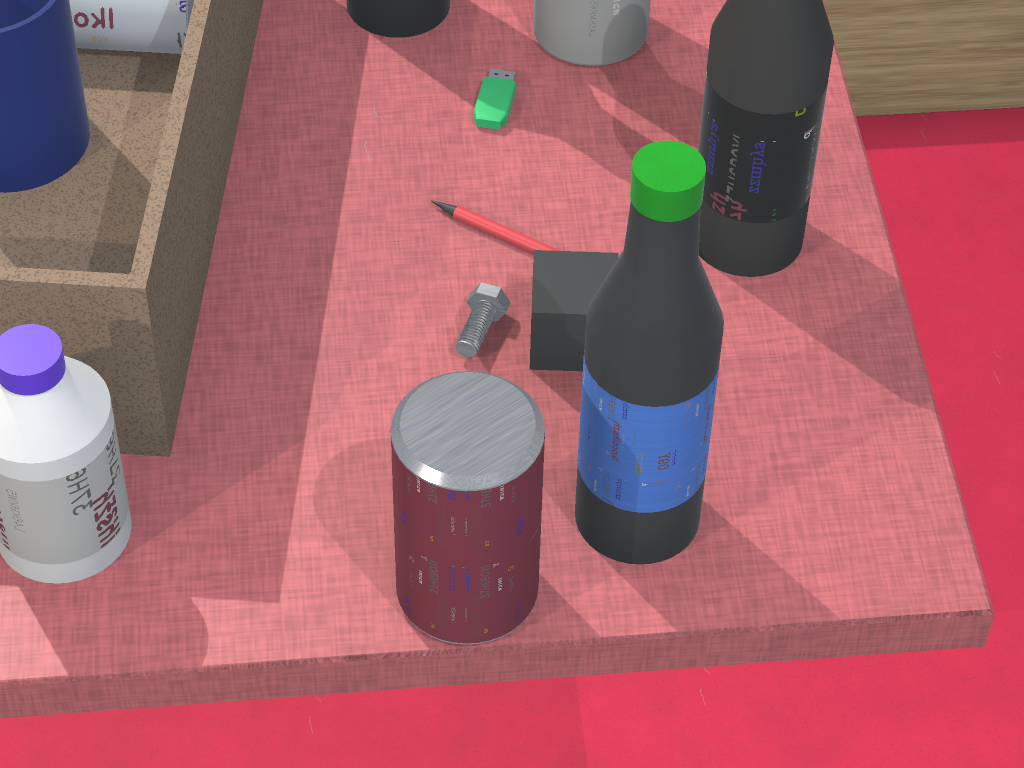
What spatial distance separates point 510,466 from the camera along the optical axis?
1.010 metres

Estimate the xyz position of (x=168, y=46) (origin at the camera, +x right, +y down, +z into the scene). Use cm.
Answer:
(-19.0, -18.7, 132.8)

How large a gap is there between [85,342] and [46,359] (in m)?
0.071

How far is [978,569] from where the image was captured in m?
1.129

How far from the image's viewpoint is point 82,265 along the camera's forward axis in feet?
4.081

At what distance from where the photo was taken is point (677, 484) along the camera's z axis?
1088 millimetres

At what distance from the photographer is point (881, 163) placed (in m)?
2.425

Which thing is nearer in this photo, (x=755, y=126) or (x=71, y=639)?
(x=71, y=639)

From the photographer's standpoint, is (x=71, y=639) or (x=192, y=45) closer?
(x=71, y=639)

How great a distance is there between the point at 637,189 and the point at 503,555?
0.180 meters

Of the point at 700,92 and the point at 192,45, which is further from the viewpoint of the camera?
the point at 700,92

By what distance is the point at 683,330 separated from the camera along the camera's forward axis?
101.6cm

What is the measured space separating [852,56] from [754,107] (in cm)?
127.4

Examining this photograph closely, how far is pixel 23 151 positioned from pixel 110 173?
0.168 ft

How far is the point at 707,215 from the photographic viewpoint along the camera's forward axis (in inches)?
48.56

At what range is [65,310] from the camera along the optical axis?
3.574 ft

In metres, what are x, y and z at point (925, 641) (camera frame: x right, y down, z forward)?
(0.194, 0.121, 1.126)
